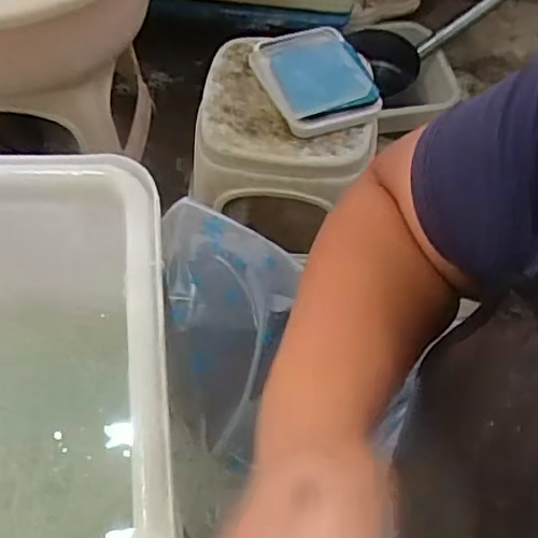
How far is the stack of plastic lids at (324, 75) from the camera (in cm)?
85.7
